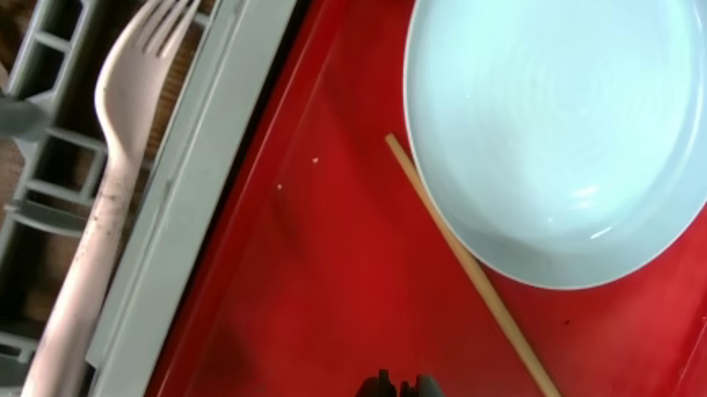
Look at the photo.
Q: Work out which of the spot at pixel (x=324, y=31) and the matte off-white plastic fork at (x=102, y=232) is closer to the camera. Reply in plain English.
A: That would be the matte off-white plastic fork at (x=102, y=232).
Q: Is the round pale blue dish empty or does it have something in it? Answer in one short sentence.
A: The dish is empty.
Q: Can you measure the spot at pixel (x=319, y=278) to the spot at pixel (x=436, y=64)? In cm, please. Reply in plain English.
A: Approximately 10.2 centimetres.
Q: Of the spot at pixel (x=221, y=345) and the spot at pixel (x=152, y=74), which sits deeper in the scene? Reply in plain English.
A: The spot at pixel (x=221, y=345) lies farther out.
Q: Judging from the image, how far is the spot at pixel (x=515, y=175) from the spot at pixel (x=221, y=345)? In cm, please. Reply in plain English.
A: ~14.7 centimetres
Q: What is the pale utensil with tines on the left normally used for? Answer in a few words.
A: Picking up and eating food
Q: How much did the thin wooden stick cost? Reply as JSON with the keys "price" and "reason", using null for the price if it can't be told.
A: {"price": null, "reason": "The photo does not show what the stick cost."}
